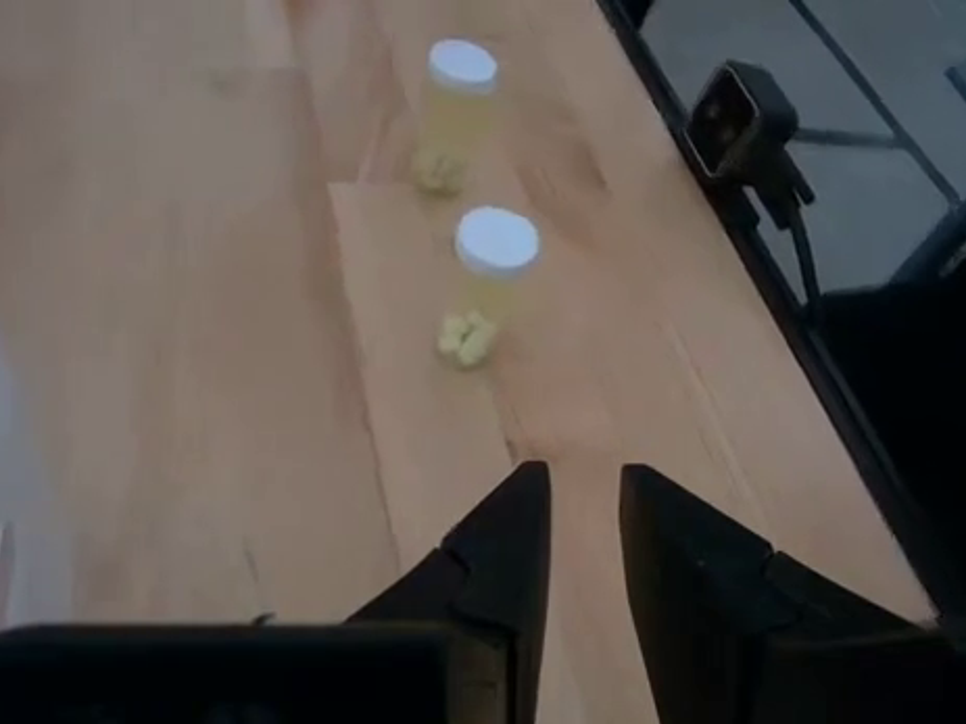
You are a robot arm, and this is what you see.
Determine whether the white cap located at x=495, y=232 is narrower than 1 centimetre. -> no
